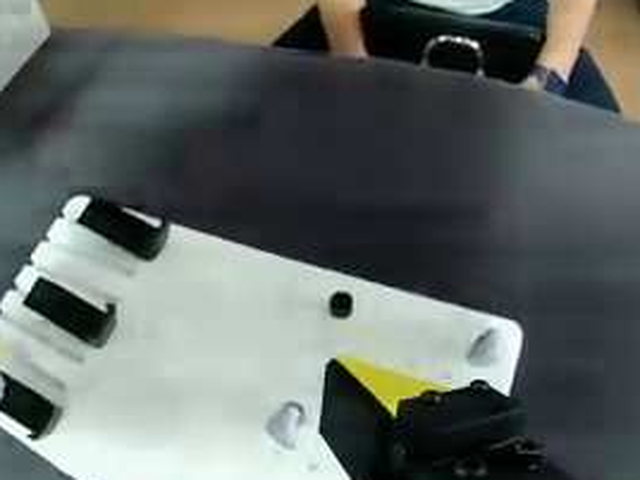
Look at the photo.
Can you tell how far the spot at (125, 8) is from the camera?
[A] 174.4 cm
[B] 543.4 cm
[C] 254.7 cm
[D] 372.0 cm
A
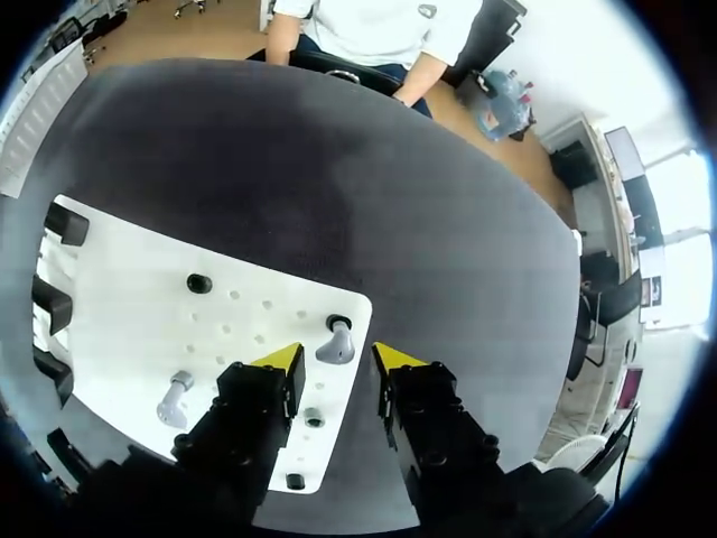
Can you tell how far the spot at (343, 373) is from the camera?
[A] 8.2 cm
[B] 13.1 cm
B
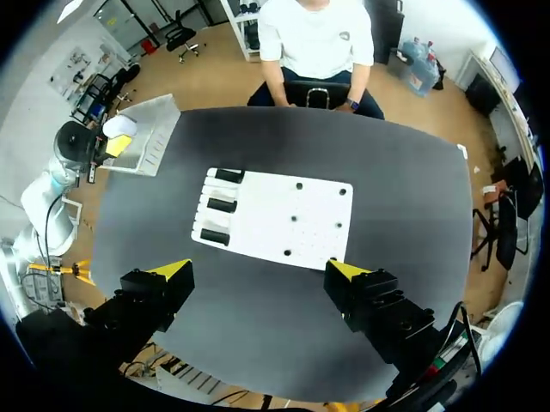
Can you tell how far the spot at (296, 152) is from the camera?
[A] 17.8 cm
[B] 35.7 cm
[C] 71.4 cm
B
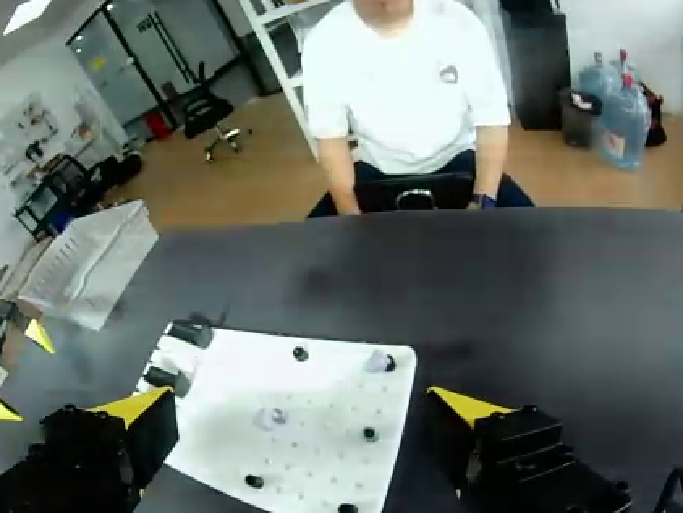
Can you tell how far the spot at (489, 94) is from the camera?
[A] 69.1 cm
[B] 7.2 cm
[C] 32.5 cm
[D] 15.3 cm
A
